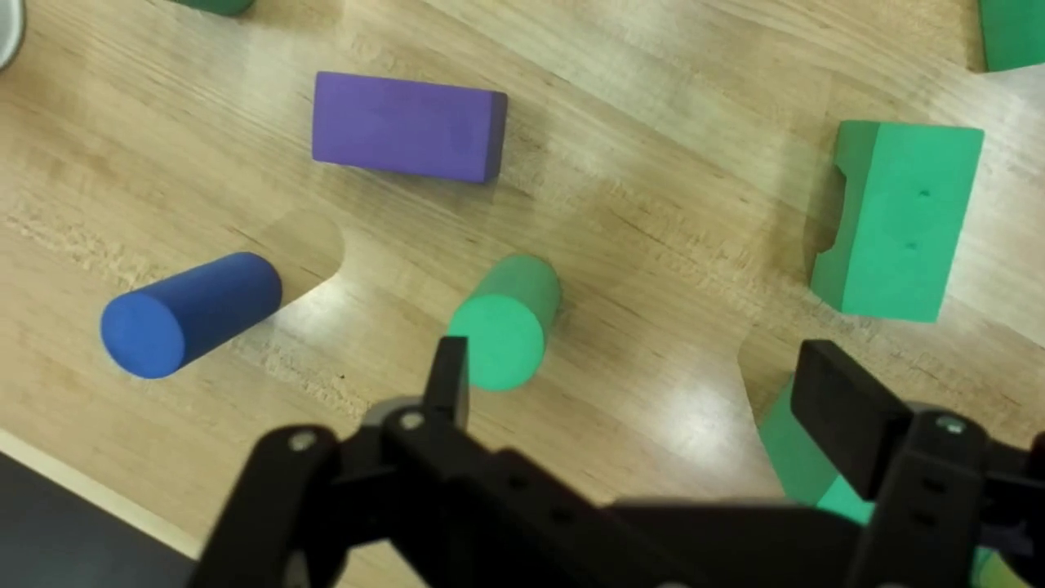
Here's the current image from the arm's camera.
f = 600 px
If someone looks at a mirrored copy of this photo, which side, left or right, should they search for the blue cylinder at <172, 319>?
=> right
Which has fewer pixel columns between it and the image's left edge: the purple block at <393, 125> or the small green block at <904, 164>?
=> the purple block
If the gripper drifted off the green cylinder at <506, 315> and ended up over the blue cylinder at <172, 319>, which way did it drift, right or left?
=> left
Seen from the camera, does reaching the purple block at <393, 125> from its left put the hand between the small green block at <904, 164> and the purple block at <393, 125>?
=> no
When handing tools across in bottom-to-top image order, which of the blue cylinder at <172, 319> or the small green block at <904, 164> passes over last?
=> the small green block
